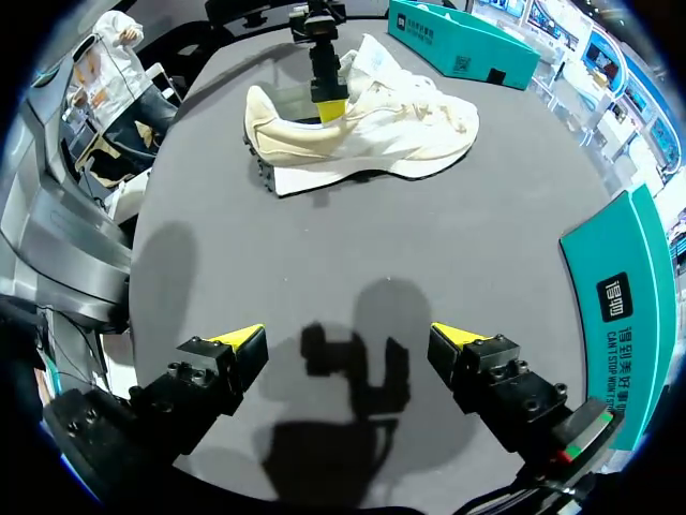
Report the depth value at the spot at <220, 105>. 34.1 centimeters
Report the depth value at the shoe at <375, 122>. 18.6 centimeters
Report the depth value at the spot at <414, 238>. 22.6 centimeters
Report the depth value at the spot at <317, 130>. 18.0 centimeters
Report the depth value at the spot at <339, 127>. 18.0 centimeters
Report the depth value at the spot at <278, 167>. 22.3 centimeters
